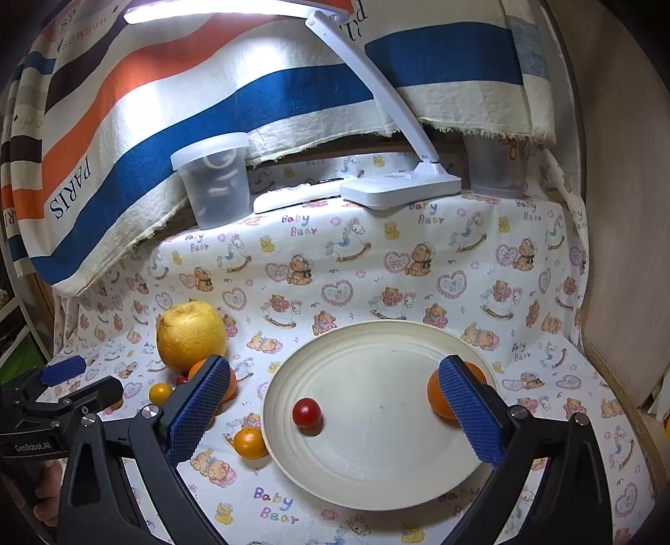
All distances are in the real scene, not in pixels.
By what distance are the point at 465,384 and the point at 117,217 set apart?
1.252 ft

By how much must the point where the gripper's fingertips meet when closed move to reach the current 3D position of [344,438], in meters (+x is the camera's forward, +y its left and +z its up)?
(0.047, -0.006, -0.086)

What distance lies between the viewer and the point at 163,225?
27.4 centimetres

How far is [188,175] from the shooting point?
0.824ft

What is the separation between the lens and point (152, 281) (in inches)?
12.27

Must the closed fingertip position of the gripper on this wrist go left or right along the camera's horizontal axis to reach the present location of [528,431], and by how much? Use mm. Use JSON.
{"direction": "right", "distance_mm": 57}

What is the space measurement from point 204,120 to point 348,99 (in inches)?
8.13

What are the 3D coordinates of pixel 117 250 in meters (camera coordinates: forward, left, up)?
(0.253, 0.295, 0.043)

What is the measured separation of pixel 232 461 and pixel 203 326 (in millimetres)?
142

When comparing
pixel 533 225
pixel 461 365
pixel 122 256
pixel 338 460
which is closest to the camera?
pixel 461 365

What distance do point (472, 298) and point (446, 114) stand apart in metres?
0.20

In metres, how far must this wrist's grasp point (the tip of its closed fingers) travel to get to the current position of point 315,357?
0.13

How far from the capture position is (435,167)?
10.38 inches

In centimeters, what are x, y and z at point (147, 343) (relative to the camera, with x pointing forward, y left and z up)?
(32.5, 30.1, -9.7)

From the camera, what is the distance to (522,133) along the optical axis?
0.518ft

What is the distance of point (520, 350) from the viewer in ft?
0.82

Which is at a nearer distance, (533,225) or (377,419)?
(377,419)

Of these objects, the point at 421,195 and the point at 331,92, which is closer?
the point at 421,195

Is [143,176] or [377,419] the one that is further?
[143,176]

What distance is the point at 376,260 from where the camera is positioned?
270 mm

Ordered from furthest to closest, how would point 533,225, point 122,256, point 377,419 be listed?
1. point 122,256
2. point 533,225
3. point 377,419

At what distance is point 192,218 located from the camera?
326mm

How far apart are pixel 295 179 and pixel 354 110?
13.3 centimetres

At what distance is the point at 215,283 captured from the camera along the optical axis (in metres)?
0.30

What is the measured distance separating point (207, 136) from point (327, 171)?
0.607 ft

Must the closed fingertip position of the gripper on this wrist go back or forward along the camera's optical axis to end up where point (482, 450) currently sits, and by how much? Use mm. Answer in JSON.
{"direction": "back", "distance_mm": 67}

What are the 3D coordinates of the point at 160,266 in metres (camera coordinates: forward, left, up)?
(0.295, 0.241, 0.022)
